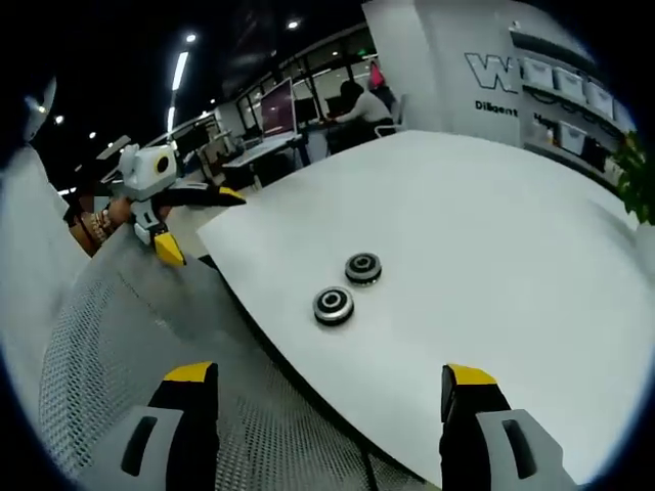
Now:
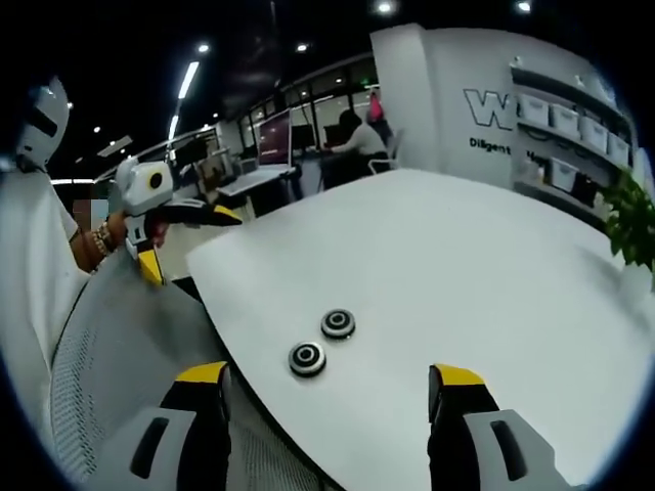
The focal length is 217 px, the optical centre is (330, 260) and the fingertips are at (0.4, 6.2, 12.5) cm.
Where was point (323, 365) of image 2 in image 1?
[350, 311]
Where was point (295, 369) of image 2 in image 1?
[320, 317]
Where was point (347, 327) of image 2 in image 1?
[373, 271]
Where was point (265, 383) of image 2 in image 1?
[288, 337]
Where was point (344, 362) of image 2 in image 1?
[371, 308]
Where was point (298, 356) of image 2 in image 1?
[323, 302]
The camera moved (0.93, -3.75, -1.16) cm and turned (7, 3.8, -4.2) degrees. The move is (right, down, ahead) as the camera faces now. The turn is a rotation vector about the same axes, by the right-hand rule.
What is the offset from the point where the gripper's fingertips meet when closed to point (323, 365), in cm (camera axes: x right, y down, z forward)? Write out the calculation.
In image 1: (350, 311)
Lens distortion: too large to triangulate
Estimated depth: about 22.5 cm
Right of the camera: about -0.8 cm
Down from the camera: about 11.9 cm
From the fingertips = (right, down, depth) - fingertips = (-0.8, 11.9, 22.5) - (0.4, 6.2, 12.5) = (-1.2, 5.7, 10.0) cm
Would the fingertips close on that exact spot? no
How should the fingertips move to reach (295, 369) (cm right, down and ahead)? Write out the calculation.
In image 1: (320, 317)
Lens distortion: too large to triangulate
Estimated depth: about 21.9 cm
Right of the camera: about -4.0 cm
Down from the camera: about 12.2 cm
From the fingertips = (right, down, depth) - fingertips = (-4.0, 12.2, 21.9) - (0.4, 6.2, 12.5) = (-4.4, 6.0, 9.4) cm
Would the fingertips close on that exact spot? no
